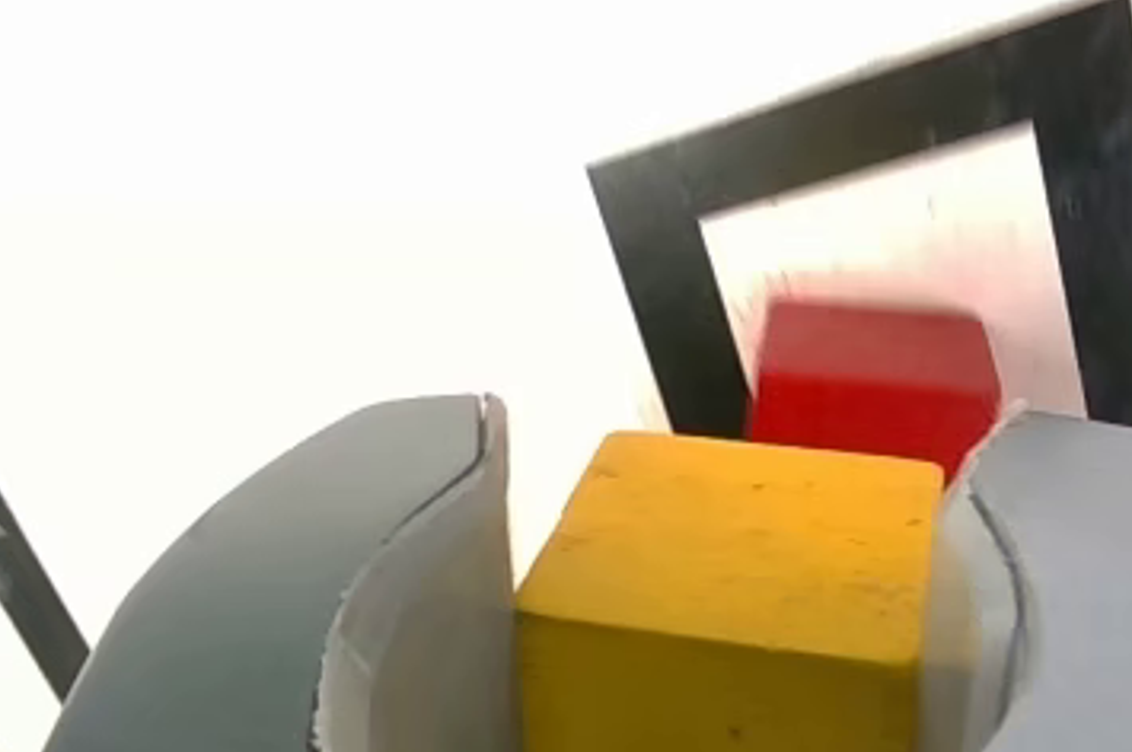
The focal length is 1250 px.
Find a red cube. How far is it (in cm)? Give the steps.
Location: (852, 374)
Edges: (761, 362), (1001, 402)
Apparent size = √((1001 - 761)² + (402 - 362)²) = 243 px
Physical size ≈ 3.9 cm
Distance = focal length · physical size / apparent size = 1250 · 3.9 / 243 = 20.1 cm
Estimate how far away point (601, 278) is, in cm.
25.2
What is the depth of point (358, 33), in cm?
24.1
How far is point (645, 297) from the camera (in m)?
0.25
